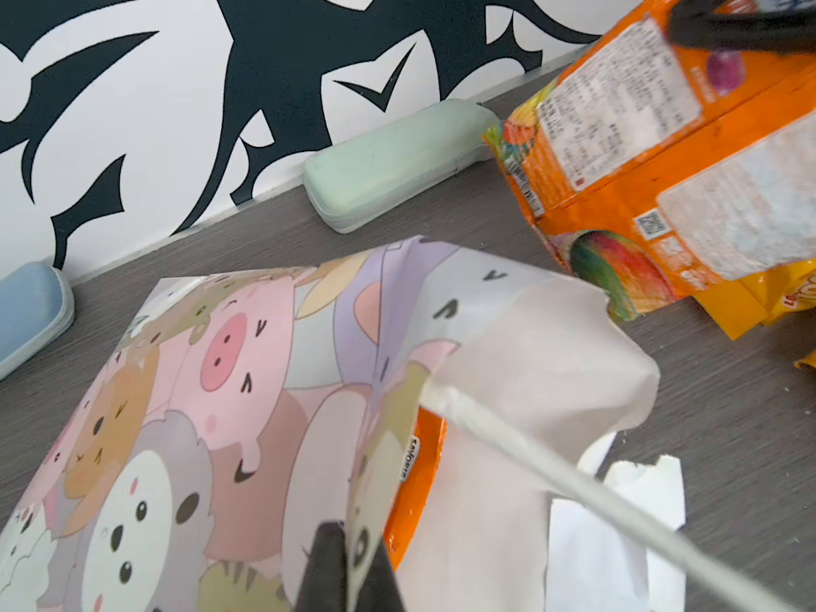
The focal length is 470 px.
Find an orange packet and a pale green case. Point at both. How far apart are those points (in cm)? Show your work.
Orange packet: pixel (696, 169), depth ≈ 20.1 cm
Pale green case: pixel (390, 163), depth ≈ 40.6 cm
Gap in the image plane ≈ 12.0 cm
Depth gap = 40.6 − 20.1 = 20.5 cm
Total distance = √(gap in the image plane² + depth gap²) = √(12.0² + 20.5²) = 23.8 cm
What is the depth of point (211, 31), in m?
0.391
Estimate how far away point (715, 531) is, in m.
0.258
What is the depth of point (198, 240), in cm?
46.3
